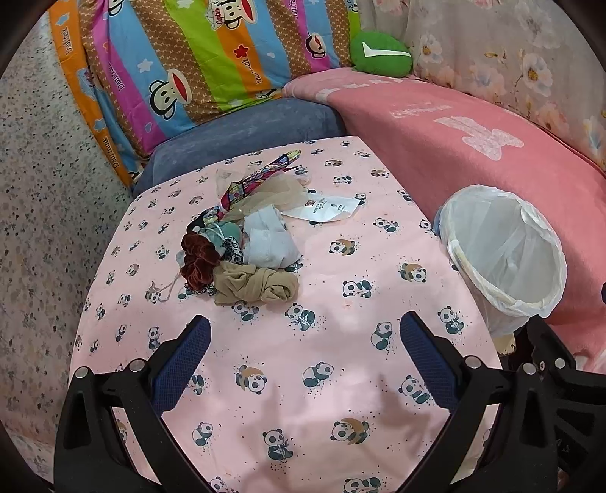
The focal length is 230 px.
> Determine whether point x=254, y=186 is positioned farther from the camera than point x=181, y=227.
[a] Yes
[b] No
[b]
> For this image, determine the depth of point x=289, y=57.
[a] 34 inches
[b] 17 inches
[a]
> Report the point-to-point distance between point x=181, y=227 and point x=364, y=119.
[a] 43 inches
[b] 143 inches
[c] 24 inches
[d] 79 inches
[c]
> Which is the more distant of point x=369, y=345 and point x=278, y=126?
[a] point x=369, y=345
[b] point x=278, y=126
[b]
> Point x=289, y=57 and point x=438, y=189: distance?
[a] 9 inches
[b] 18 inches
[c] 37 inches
[c]
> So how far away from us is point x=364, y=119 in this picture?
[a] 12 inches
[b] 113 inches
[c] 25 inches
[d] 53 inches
[c]
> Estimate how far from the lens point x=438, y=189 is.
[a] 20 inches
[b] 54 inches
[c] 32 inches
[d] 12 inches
[a]
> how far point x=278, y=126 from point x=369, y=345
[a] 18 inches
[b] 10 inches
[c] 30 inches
[c]
